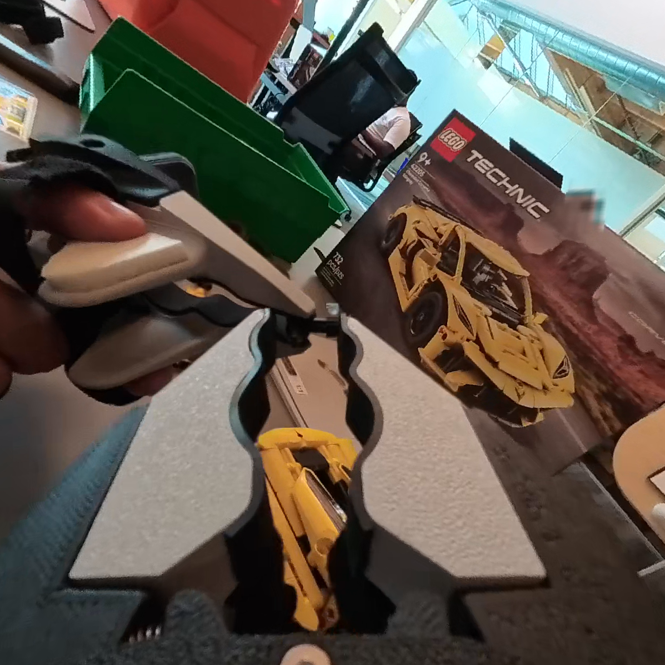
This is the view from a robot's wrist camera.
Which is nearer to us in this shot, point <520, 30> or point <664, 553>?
point <664, 553>

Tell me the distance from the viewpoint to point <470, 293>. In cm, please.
51.5 cm

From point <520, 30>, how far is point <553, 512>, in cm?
598.5 cm

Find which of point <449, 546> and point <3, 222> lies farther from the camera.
point <3, 222>

